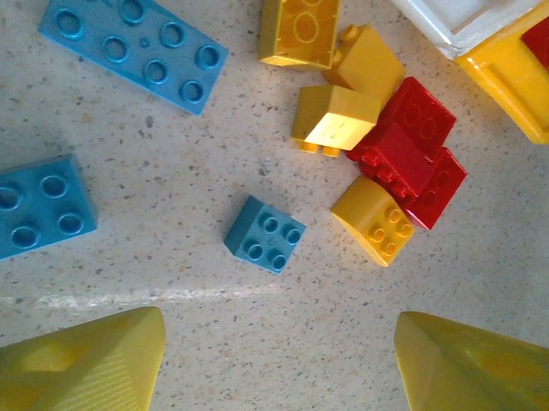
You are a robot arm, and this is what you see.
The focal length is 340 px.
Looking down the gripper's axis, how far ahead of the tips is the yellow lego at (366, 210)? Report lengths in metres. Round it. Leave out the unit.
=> 0.12
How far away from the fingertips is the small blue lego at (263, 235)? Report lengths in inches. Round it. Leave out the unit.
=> 3
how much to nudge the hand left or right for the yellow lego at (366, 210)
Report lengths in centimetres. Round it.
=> right 5
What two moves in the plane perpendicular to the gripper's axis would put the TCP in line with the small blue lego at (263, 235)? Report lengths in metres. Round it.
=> left 0.01, down 0.02
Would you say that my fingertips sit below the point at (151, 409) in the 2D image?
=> no
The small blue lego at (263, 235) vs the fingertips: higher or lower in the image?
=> higher
